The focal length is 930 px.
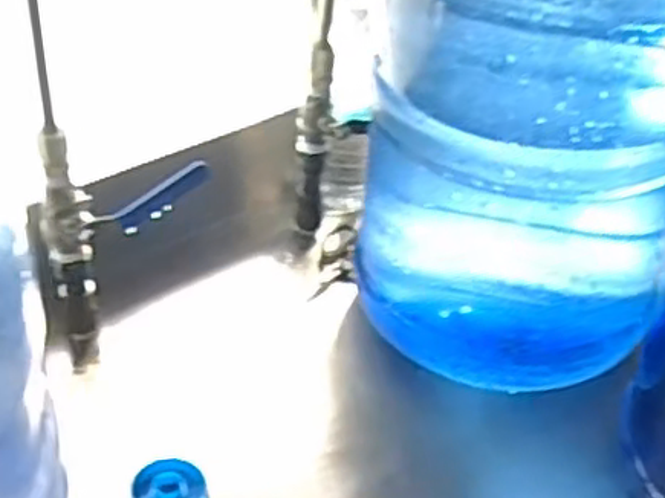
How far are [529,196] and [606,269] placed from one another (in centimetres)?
8.9

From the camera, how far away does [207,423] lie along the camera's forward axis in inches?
29.15

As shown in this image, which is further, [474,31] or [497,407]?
[497,407]

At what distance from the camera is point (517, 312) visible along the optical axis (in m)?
0.70

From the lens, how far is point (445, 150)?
0.63m

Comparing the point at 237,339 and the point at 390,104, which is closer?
the point at 390,104

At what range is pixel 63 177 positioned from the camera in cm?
68.3

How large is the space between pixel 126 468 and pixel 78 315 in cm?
14.4

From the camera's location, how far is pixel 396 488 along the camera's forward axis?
0.69m

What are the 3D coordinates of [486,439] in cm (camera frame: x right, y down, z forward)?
(11.9, 14.7, 71.9)

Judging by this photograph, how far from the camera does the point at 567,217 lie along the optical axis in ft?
2.06

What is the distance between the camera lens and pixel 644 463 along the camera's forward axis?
633mm

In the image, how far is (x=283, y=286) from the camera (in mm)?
861

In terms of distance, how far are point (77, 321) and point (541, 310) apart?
1.227ft

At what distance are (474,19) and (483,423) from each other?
12.47 inches

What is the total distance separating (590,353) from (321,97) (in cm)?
31.1

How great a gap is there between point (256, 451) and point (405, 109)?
0.925 ft

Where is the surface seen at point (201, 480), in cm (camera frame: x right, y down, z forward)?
(-9.5, 16.7, 66.2)

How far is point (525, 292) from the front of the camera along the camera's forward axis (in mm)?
689

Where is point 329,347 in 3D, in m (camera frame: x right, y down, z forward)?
(-0.003, 0.086, 0.805)

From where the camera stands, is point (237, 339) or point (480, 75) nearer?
point (480, 75)

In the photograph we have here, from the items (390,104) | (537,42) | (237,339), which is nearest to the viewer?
(537,42)

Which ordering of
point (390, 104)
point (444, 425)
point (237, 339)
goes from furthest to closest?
point (237, 339) > point (444, 425) > point (390, 104)
